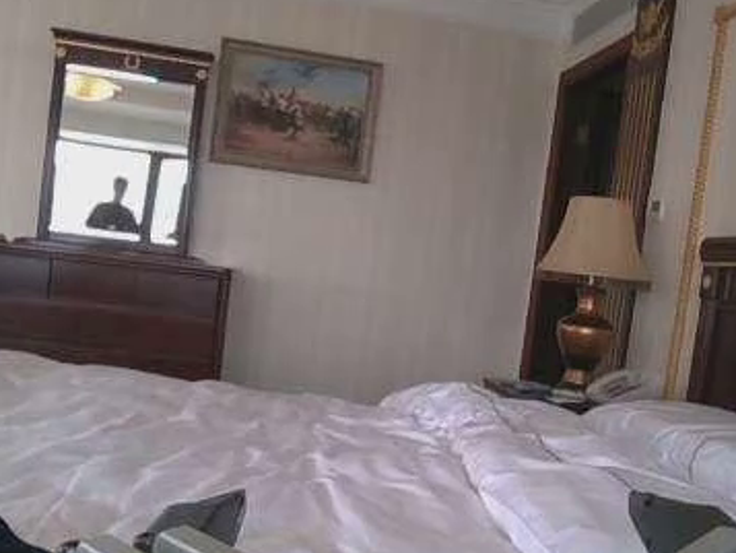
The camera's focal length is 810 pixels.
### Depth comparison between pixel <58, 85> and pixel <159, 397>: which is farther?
Pixel <58, 85> is deeper.

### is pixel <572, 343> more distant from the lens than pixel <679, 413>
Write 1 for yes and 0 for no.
1

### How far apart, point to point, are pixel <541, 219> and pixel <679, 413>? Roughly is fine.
approx 2.3m

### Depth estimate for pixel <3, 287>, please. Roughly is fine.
Looks like 3.4m.

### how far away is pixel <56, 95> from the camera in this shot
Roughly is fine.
It's about 3.8m away.

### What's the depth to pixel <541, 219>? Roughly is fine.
Around 4.2m.

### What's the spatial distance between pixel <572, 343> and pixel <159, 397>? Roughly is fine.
My estimate is 1.7m.

